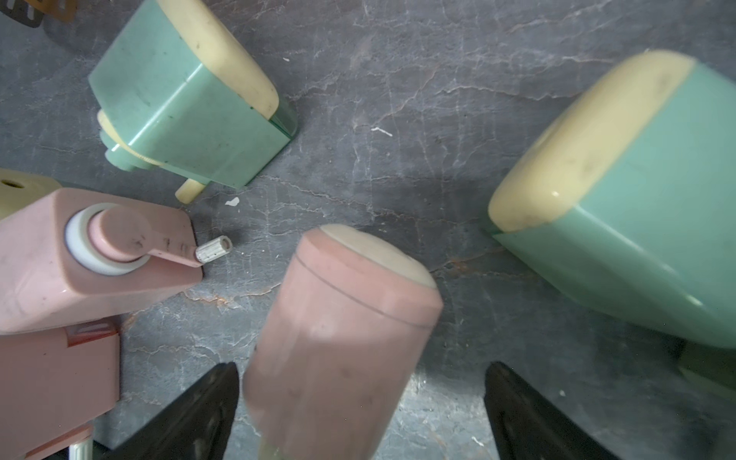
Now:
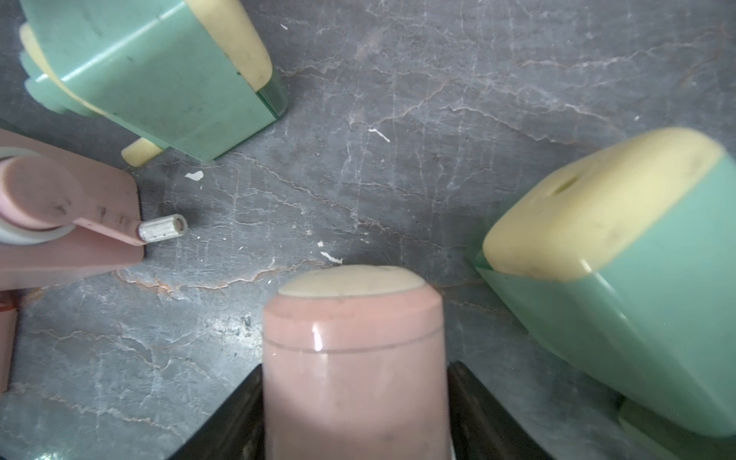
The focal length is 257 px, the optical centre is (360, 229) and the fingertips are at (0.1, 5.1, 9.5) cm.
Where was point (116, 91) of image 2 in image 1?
[164, 143]
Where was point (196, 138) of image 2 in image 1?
[227, 169]
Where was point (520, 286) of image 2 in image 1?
[527, 241]
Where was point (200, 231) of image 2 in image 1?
[243, 247]
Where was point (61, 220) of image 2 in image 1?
[140, 252]
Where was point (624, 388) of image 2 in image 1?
[658, 325]
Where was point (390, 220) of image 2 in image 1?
[404, 207]
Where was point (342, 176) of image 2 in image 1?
[353, 176]
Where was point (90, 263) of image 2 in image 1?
[164, 285]
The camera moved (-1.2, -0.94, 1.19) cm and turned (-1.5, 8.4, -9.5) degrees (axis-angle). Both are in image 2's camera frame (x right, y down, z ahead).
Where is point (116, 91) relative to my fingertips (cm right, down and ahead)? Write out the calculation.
Match in image 1: (164, 143)
Lens distortion: small
Corrected for the turn = (164, 143) rotated by (1.5, -8.4, 9.5) degrees = (115, 84)
Disparity in y = 84 − 91 = -7 px, too small to triangulate
Depth ≈ 9.2 cm
Right of the camera ≈ -8.8 cm
Down from the camera ≈ -4.6 cm
From the fingertips = (right, down, depth) − fingertips = (-8.8, -4.6, 9.2) − (0.1, 5.1, 9.5) = (-8.9, -9.7, -0.3) cm
Is that point where the fingertips would close? no
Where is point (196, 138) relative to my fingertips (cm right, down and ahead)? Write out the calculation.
Match in image 1: (227, 169)
Lens distortion: small
Corrected for the turn = (227, 169) rotated by (1.5, -8.4, 9.5) degrees = (188, 129)
Disparity in y = 129 − 138 = -9 px, too small to triangulate
Depth ≈ 13.2 cm
Right of the camera ≈ -8.4 cm
Down from the camera ≈ -4.3 cm
From the fingertips = (right, down, depth) − fingertips = (-8.4, -4.3, 13.2) − (0.1, 5.1, 9.5) = (-8.5, -9.4, 3.7) cm
Is that point where the fingertips would close? no
